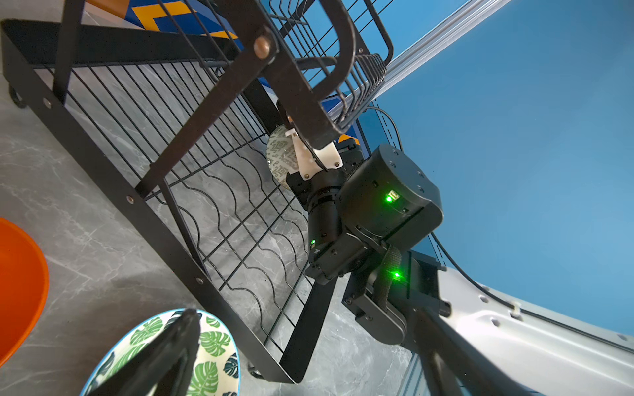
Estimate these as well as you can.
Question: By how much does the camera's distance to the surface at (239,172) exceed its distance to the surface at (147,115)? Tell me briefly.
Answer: Depth difference is 3.2 in.

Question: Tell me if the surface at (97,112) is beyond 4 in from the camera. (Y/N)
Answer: Y

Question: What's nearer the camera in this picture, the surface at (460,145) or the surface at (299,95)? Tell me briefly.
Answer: The surface at (299,95) is closer.

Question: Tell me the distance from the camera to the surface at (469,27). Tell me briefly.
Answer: Its depth is about 22.3 in.

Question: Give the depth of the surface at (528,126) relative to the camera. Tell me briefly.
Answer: About 20.2 in from the camera.

